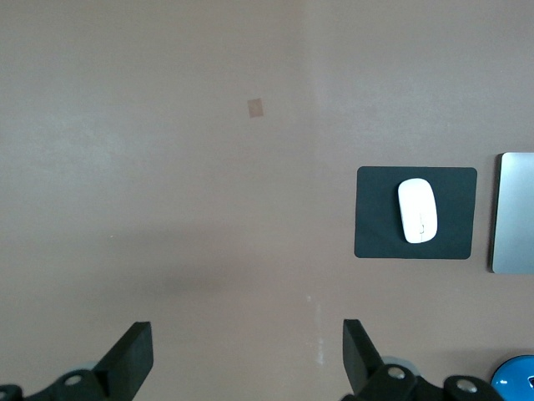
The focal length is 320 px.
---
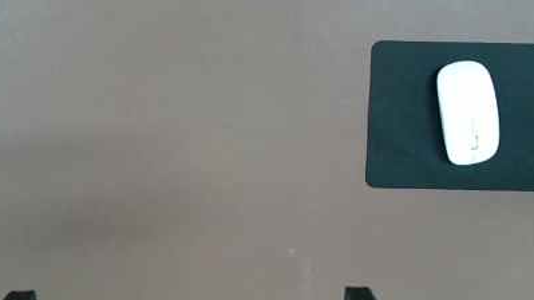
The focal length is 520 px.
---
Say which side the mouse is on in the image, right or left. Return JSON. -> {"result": "right"}
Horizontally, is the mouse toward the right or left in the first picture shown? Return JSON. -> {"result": "right"}
